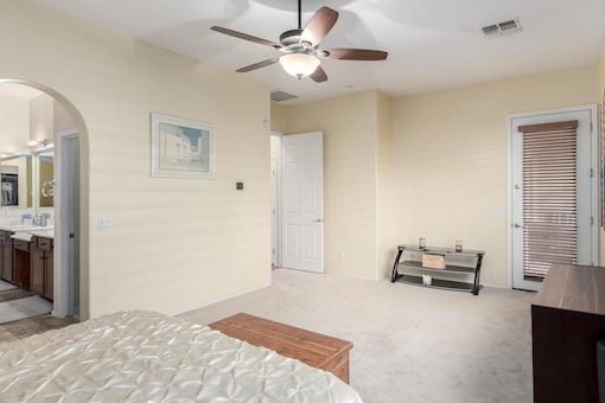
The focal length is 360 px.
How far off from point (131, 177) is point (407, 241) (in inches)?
154

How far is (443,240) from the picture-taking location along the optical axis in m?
5.19

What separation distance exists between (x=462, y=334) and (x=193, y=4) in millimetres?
3674

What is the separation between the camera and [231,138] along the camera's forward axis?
15.0ft

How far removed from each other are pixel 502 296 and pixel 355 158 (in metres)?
2.74

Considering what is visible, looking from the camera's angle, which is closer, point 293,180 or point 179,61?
point 179,61

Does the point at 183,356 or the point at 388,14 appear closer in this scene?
the point at 183,356

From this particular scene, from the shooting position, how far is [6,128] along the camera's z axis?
599cm

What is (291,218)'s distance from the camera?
6.29 metres

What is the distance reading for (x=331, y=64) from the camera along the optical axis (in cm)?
420

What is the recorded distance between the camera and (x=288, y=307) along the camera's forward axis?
13.7ft

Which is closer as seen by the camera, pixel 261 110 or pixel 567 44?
pixel 567 44

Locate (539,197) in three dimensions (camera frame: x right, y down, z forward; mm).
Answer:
(3052, -53, 4402)

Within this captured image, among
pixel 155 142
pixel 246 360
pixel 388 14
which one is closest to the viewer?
pixel 246 360

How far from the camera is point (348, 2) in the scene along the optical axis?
279cm

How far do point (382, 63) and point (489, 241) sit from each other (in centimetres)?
280

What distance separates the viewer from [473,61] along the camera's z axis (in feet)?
13.0

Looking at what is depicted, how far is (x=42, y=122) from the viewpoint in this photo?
20.0ft

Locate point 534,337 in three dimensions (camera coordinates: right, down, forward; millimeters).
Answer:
(1253, 732, 1863)

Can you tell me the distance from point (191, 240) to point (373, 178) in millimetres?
2654

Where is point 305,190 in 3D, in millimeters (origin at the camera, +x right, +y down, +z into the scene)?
(67, -192, 6031)

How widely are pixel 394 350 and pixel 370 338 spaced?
11.8 inches

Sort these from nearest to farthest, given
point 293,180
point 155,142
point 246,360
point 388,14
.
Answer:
point 246,360 → point 388,14 → point 155,142 → point 293,180
